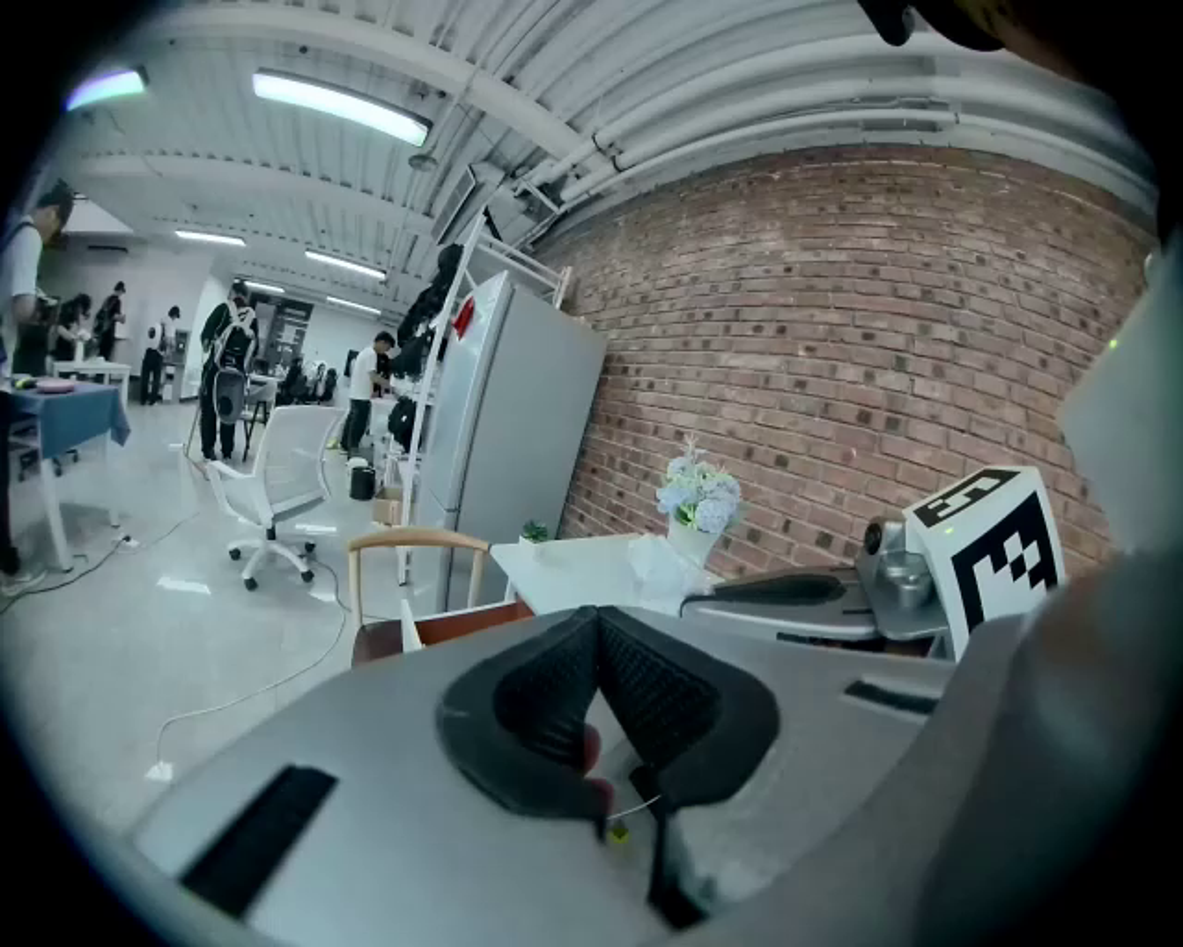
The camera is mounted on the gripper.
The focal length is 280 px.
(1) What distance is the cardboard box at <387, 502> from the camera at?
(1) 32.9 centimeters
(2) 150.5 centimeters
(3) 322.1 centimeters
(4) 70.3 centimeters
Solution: (2)
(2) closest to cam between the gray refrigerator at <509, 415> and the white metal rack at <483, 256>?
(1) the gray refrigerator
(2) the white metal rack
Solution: (1)
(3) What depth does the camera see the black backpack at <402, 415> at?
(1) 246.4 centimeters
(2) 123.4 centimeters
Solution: (2)
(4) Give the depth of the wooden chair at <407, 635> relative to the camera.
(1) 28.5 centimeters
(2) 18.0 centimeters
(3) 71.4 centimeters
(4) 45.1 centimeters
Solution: (4)
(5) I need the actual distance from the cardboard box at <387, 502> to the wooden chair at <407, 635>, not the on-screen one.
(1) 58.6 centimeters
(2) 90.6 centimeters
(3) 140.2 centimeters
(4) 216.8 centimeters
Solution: (3)
